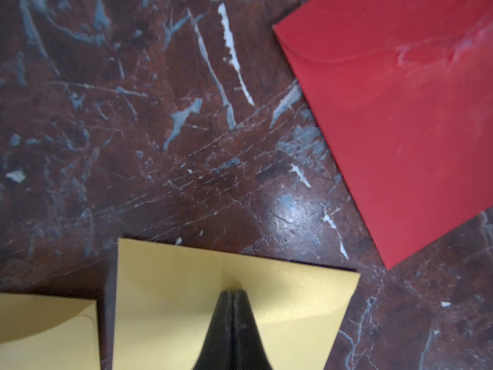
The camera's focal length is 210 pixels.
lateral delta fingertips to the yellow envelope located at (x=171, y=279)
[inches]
left 1.1 inches
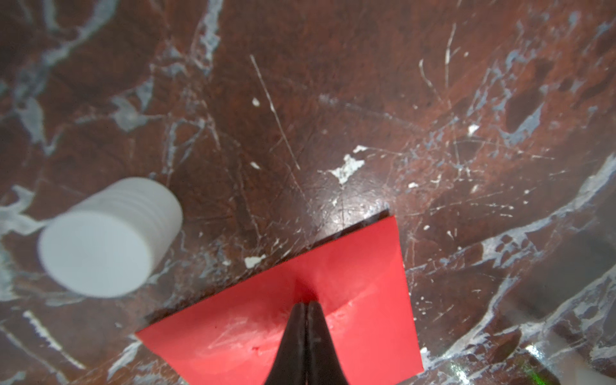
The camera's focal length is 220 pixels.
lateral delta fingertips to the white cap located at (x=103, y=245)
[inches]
left 1.9 inches
